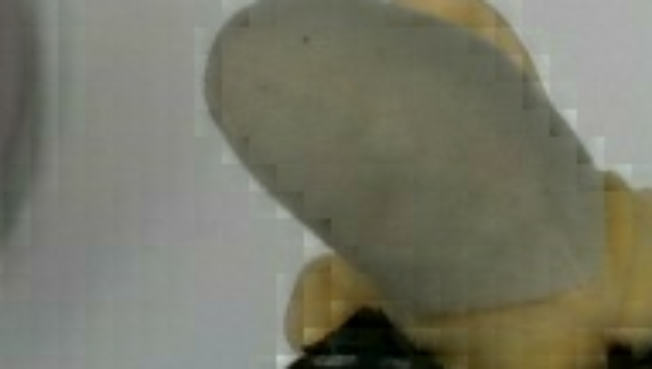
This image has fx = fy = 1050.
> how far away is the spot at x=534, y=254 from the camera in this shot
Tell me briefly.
The camera depth at the spot at x=534, y=254 is 15.9 centimeters.
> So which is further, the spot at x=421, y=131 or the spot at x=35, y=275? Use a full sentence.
Of the pair the spot at x=421, y=131 and the spot at x=35, y=275, the one farther out is the spot at x=35, y=275.
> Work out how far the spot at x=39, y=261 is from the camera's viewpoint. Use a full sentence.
The distance from the camera to the spot at x=39, y=261 comes out to 39.9 centimeters.
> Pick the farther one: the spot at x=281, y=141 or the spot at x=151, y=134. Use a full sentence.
Given the spot at x=281, y=141 and the spot at x=151, y=134, the farther one from the lens is the spot at x=151, y=134.
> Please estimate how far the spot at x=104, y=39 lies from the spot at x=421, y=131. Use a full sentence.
Going straight from the spot at x=104, y=39 to the spot at x=421, y=131 covers 26.0 centimeters.
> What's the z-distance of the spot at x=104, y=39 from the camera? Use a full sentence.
Looking through the camera, the spot at x=104, y=39 is about 39.5 centimeters away.
